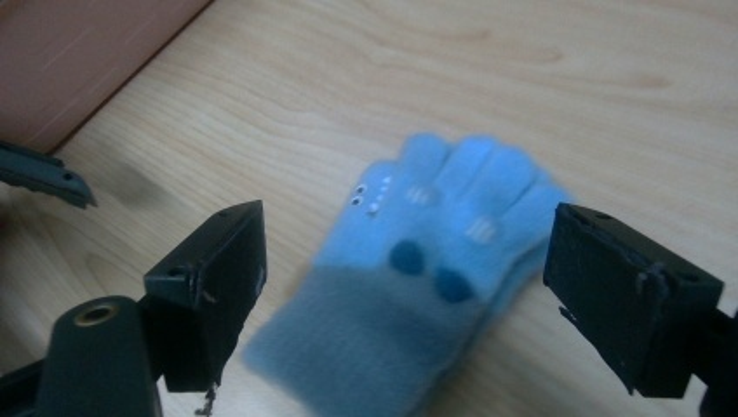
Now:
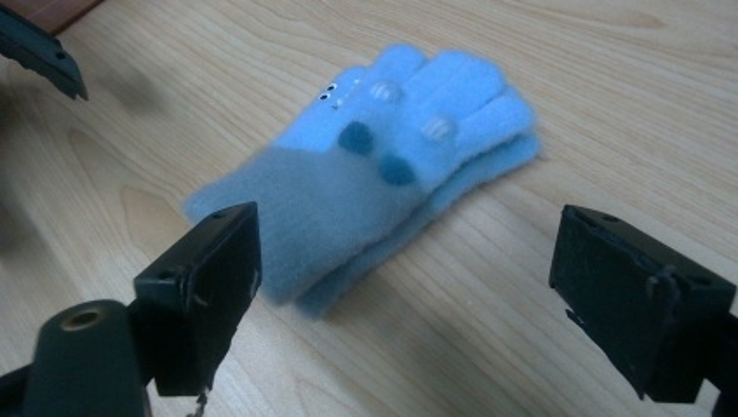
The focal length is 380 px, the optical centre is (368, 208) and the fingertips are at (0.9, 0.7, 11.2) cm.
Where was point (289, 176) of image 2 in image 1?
[346, 305]
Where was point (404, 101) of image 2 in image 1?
[442, 201]
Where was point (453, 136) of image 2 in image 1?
[501, 237]
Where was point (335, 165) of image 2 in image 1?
[390, 287]
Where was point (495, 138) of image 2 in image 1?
[542, 232]
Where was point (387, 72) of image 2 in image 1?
[417, 169]
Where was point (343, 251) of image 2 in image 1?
[421, 387]
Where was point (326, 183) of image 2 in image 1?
[386, 310]
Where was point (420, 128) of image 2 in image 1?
[465, 231]
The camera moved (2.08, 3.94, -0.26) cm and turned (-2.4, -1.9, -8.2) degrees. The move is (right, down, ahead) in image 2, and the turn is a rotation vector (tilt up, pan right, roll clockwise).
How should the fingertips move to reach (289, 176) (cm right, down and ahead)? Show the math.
In image 1: (346, 305)
Lens distortion: small
Corrected for the turn = (346, 305) rotated by (2.4, 1.9, 8.2) degrees = (346, 285)
Disparity in y = 285 - 176 = 109 px
Pixels from centre = 285 - 208 = 77 px
Depth = (focal length * move down - pixels from centre * move ahead) / disparity = (380 * 3.94 - 77 * (-0.26)) / 109 = (1497.2 - (-20.02)) / 109 = 1517.22 / 109 = 13.9 cm
Right of the camera = (x - centre x) * depth / focal length = (289 - 368) * 13.9 / 380 = -2.9 cm
Down from the camera = (y - centre y) * depth / focal length = (176 - 208) * 13.9 / 380 = -1.2 cm
From the fingertips = (right, down, depth) - fingertips = (-2.9, -1.2, 13.9) - (0.9, 0.7, 11.2) = (-3.8, -1.9, 2.7) cm
Between the fingers? no
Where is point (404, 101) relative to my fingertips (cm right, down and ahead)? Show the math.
In image 1: (442, 201)
Lens distortion: small
Corrected for the turn = (442, 201) rotated by (2.4, 1.9, 8.2) degrees = (457, 197)
Disparity in y = 197 - 101 = 96 px
Pixels from centre = 197 - 208 = -11 px
Depth = (focal length * move down - pixels from centre * move ahead) / disparity = (380 * 3.94 - (-11) * (-0.26)) / 96 = (1497.2 - 2.86) / 96 = 1494.34 / 96 = 15.6 cm
Right of the camera = (x - centre x) * depth / focal length = (404 - 368) * 15.6 / 380 = 1.5 cm
Down from the camera = (y - centre y) * depth / focal length = (101 - 208) * 15.6 / 380 = -4.4 cm
From the fingertips = (right, down, depth) - fingertips = (1.5, -4.4, 15.6) - (0.9, 0.7, 11.2) = (0.6, -5.1, 4.4) cm
Between the fingers? no
